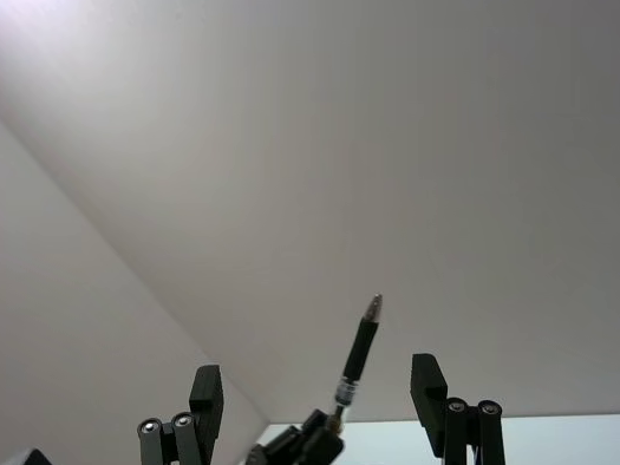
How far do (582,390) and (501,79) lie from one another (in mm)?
349

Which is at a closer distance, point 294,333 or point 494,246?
point 494,246

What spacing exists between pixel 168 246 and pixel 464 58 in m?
0.630

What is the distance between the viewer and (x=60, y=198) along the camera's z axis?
947mm

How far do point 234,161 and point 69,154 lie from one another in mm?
441

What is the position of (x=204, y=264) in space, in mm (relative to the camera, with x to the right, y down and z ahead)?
(-182, 56, 802)

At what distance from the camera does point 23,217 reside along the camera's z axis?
0.897m

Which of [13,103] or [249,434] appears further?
[249,434]

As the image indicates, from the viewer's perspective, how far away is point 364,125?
0.453 meters

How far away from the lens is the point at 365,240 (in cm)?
54.7

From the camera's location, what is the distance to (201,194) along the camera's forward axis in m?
0.684

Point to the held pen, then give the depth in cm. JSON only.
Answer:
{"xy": [358, 353], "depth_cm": 29.4}

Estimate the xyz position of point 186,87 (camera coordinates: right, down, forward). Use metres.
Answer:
(-0.152, -0.178, 0.569)

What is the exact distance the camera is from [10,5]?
68.3 cm

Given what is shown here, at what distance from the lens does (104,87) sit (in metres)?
0.668

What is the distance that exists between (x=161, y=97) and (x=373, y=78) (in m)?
0.318

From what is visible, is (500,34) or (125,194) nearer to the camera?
(500,34)

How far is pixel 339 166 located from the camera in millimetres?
504
